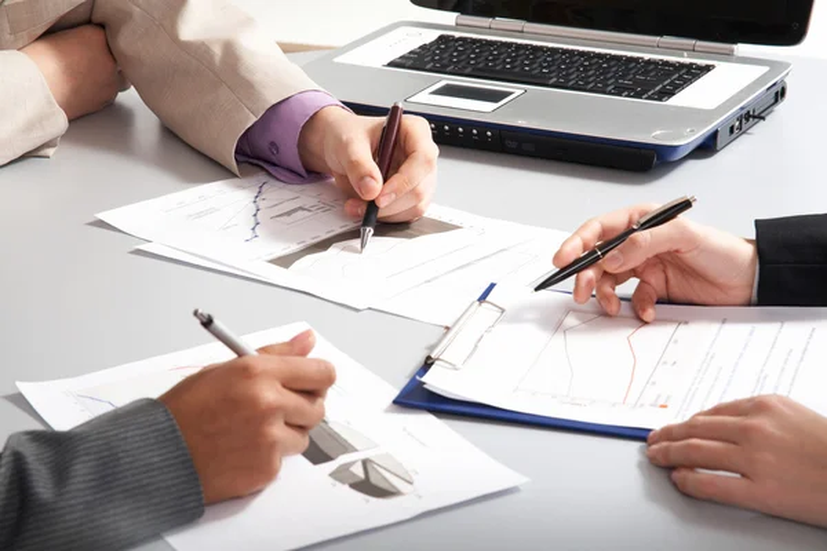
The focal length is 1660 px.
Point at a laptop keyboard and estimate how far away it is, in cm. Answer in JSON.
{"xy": [554, 68], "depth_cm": 150.1}
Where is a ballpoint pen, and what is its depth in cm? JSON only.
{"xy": [618, 241], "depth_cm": 111.8}
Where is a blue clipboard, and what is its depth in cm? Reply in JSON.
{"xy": [498, 413], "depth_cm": 100.8}
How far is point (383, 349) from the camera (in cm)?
109.0
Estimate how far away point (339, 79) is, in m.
1.513
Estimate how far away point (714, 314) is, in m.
1.101
